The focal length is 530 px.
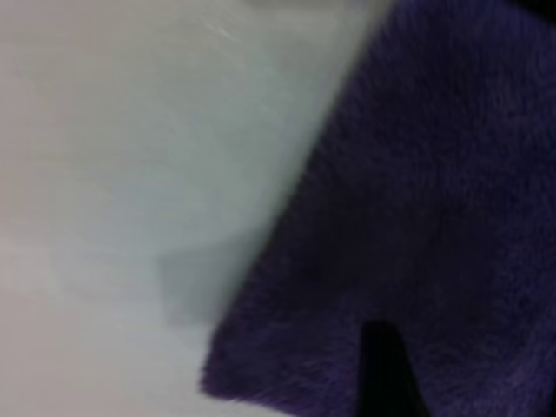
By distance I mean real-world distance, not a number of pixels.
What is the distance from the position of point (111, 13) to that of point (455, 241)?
10.0 centimetres

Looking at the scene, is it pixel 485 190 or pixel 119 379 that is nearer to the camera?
pixel 485 190

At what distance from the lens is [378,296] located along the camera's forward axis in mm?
138

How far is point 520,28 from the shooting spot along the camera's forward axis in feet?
0.39

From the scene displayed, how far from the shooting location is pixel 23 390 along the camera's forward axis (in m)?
0.15

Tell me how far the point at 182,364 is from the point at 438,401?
0.07m

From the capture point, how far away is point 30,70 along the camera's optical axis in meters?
0.12

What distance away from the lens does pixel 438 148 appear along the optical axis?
127mm

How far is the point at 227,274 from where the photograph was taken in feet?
0.47

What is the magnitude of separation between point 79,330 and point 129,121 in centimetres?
6.1

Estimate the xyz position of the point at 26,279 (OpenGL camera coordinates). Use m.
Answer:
(-0.066, -0.018, -0.142)

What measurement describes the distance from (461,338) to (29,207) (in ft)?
0.39

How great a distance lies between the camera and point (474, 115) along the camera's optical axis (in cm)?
12.5

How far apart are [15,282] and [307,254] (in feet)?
0.26

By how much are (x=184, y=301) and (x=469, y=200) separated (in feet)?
0.26

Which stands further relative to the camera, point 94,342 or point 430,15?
point 94,342

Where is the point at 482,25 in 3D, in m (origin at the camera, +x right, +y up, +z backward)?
(0.046, 0.042, -0.118)

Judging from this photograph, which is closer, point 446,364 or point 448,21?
point 448,21

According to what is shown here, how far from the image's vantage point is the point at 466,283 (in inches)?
5.41

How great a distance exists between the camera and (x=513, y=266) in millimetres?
136

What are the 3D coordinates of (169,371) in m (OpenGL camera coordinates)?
(-0.030, -0.046, -0.155)
